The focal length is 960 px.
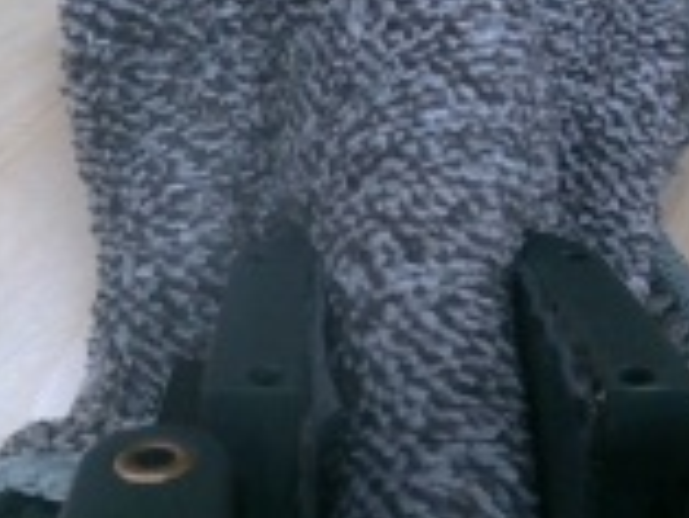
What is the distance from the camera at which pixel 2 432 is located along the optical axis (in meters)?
0.132

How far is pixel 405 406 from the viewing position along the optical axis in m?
0.078

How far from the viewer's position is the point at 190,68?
10.5 cm

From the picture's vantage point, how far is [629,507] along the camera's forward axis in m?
0.070

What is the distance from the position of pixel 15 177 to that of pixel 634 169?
0.096 m

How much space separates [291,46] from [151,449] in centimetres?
5.2

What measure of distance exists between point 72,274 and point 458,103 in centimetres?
7.7

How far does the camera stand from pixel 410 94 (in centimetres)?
9.2

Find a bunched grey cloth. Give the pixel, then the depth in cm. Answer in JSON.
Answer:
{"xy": [419, 54], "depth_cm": 9.4}

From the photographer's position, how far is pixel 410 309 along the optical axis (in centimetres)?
8.2

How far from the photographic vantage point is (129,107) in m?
0.105

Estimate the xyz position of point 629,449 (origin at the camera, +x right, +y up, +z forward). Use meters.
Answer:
(0.020, -0.014, 0.068)

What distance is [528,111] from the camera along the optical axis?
93 mm

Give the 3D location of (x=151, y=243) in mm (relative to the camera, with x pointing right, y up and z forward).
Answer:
(-20, 2, 100)
